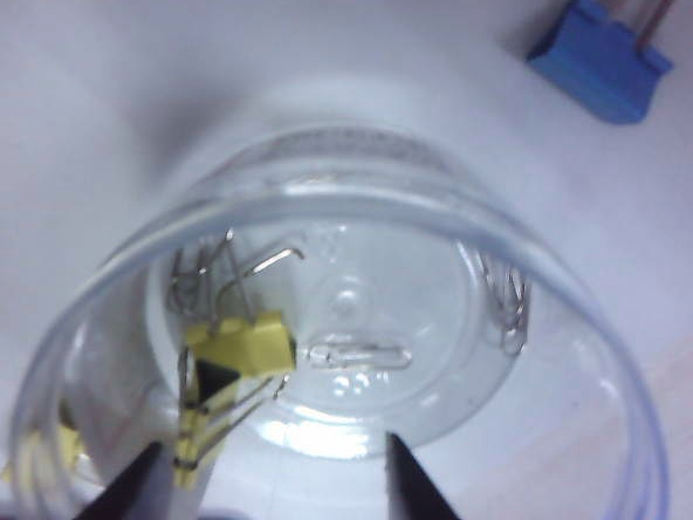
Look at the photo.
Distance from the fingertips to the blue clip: 10 centimeters.
